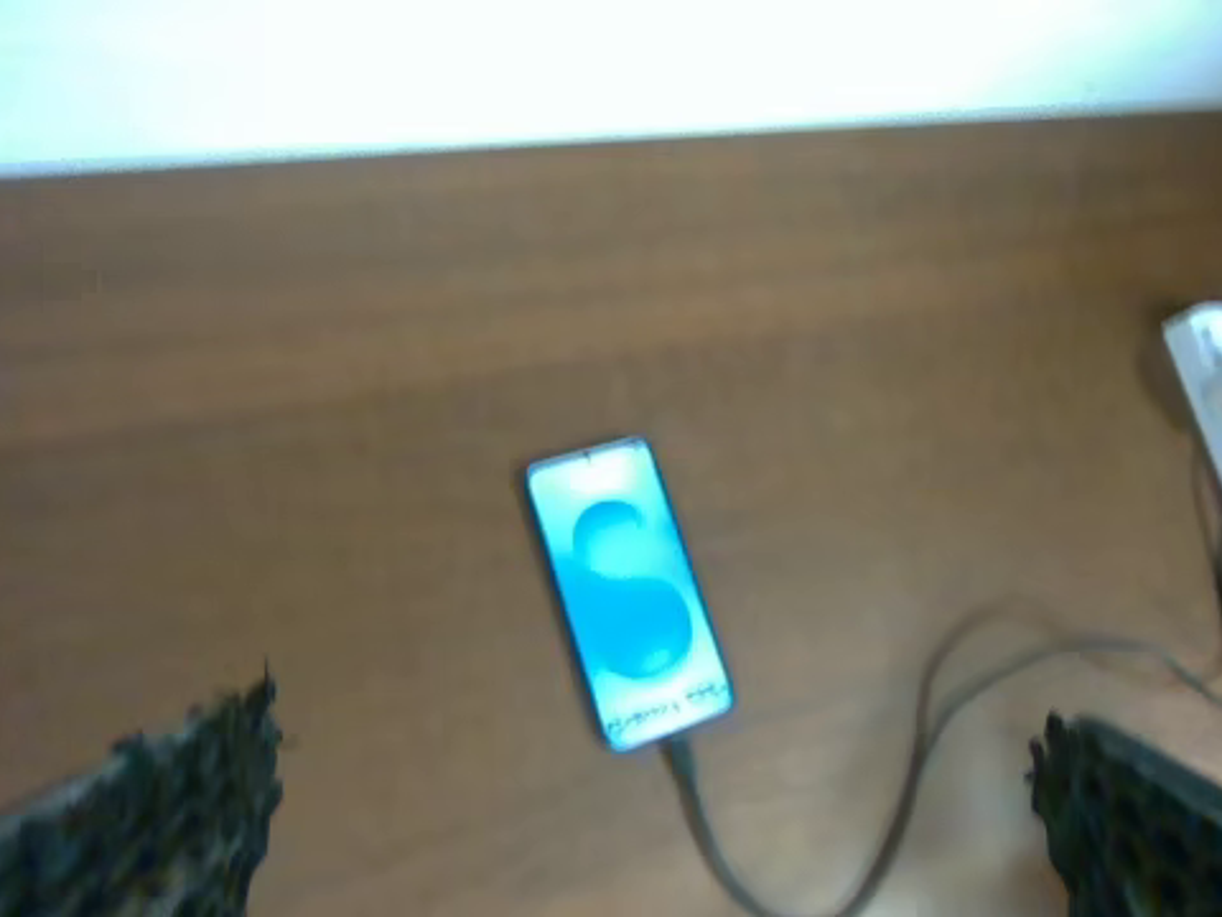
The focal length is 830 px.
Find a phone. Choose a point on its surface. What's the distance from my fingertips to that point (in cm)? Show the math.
Where the fingertips would meet: at (666, 752), depth: about 9.5 cm
Phone: at (625, 576), depth: about 45.3 cm
Ahead = object depth - fingertip depth = 45.3 - 9.5 = 35.8 cm
Right of the fingertips: about -2.6 cm
Down from the fingertips: about 3.0 cm
Distance = sqrt(ahead^2 + right^2 + down^2) = sqrt(35.8^2 + (-2.6)^2 + 3.0^2) = 36.0 cm
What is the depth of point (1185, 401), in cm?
61.5
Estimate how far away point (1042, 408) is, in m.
0.575
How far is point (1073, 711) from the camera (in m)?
0.514
